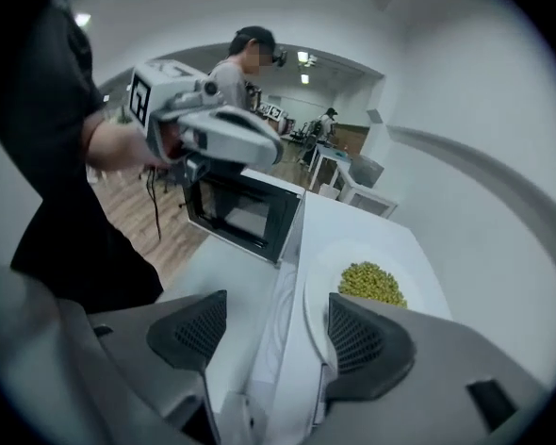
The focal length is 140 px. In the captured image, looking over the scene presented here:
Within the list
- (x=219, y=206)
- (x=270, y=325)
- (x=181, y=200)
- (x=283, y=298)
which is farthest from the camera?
(x=181, y=200)

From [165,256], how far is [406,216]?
7.750 feet

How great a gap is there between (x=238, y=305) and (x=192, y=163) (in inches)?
12.78

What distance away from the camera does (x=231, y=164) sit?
0.607 feet

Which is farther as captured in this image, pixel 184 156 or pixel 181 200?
pixel 181 200

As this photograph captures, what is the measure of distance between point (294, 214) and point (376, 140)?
2.169m

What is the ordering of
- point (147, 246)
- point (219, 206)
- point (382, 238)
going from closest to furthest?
point (382, 238)
point (219, 206)
point (147, 246)

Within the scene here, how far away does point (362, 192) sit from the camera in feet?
4.233

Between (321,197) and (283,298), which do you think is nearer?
(321,197)

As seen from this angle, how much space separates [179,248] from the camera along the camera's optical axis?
1.225 meters

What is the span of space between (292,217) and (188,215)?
0.374 meters

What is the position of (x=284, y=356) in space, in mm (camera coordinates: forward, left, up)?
(74, -4, -91)

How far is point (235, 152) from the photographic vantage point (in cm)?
11.8

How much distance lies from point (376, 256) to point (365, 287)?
0.061m

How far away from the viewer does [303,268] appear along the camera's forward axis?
0.443 feet

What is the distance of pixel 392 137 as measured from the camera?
1.411 metres

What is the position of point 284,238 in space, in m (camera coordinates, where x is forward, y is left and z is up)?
(0.351, -0.015, -0.041)

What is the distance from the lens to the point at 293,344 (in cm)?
8.1

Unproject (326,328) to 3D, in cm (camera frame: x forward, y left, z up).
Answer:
(9.4, -3.9, -8.4)

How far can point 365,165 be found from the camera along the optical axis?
1.239m

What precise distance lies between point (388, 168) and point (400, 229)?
1824 millimetres

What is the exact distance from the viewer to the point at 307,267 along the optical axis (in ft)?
0.449

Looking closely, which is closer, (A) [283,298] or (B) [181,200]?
(A) [283,298]
